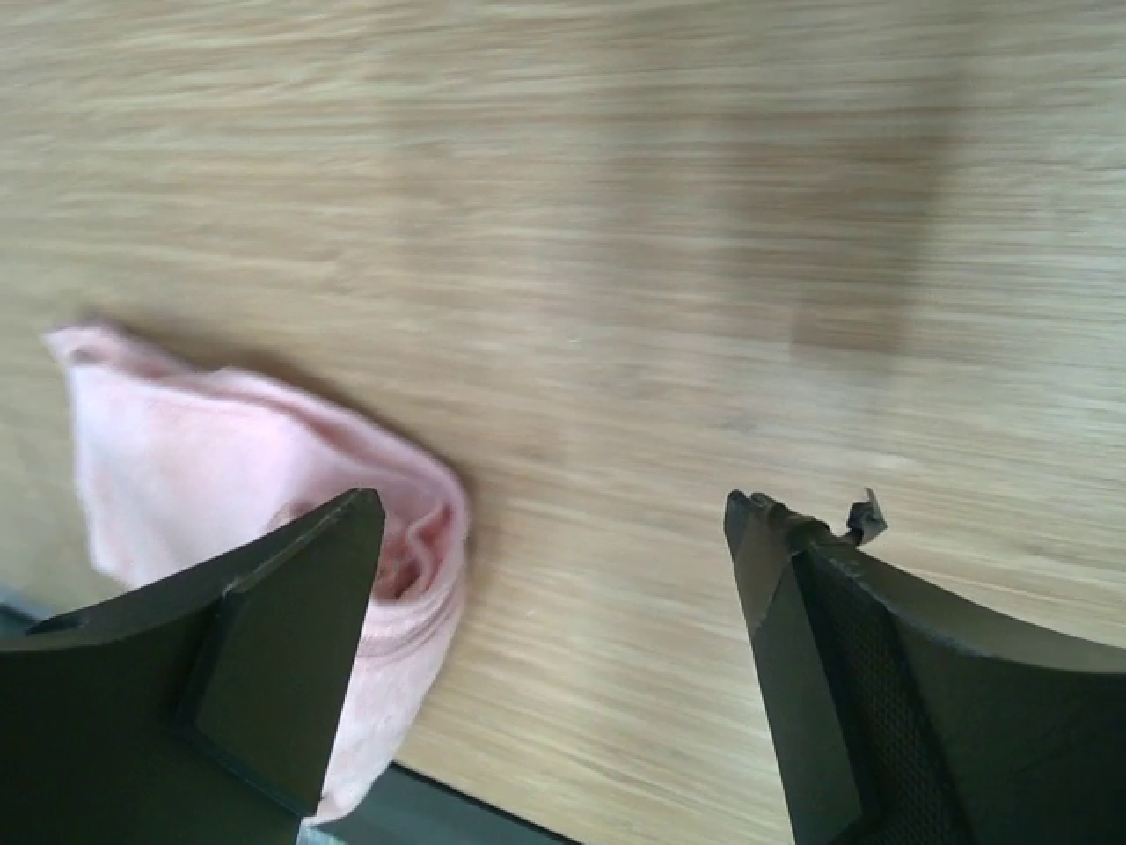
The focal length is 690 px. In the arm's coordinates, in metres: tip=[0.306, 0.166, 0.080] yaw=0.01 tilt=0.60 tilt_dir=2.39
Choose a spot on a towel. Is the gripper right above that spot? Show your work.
Towel: at (197, 462)
Spot straight below the gripper: (656, 393)
Gap right in the picture ≈ -0.197 m
Gap up in the picture ≈ -0.067 m
Picture right, in the arm's axes = (cos(yaw), sin(yaw)) = (cos(0.01), sin(0.01)) = (1.000, 0.010)
Picture up, in the arm's axes = (-sin(yaw), cos(yaw)) = (-0.010, 1.000)
Move = gap right × picture right + gap up × picture up = -0.197 × (1.000, 0.010) + (-0.067) × (-0.010, 1.000) = (-0.196, -0.069) m
Target = tip + move = (0.306, 0.166) + (-0.196, -0.069) = (0.110, 0.097) m
Distance to move = √((-0.196)² + (-0.069)²) = 0.208 m
Lined up (within 0.02 m)? 0.208 ≥ 0.02, so no
